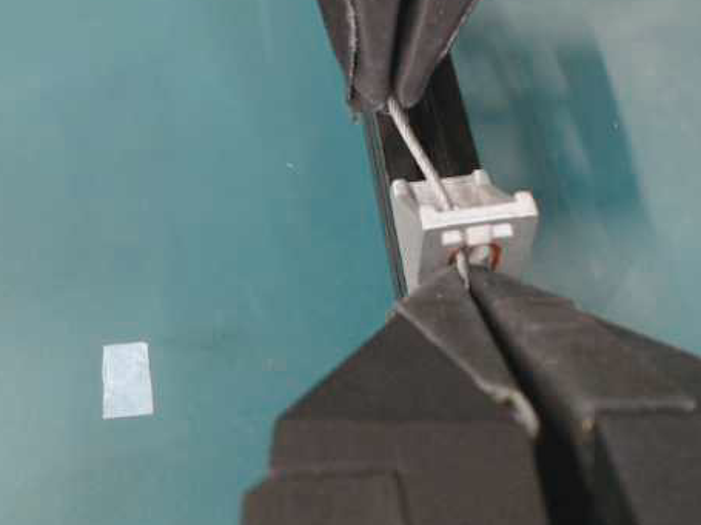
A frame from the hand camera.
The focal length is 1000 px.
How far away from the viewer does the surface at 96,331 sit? The depth is 8.9 in.
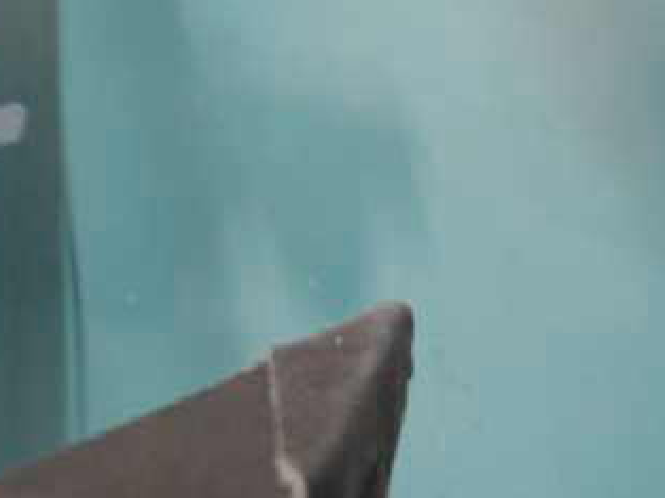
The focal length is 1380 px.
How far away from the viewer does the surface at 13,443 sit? The depth is 13.9 in.
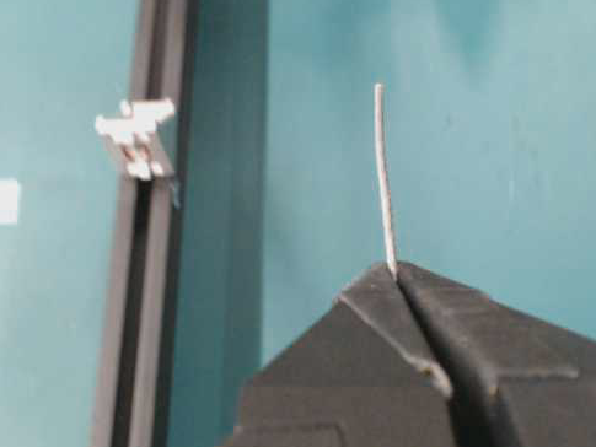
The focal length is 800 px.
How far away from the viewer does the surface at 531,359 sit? The depth is 3.6 in.
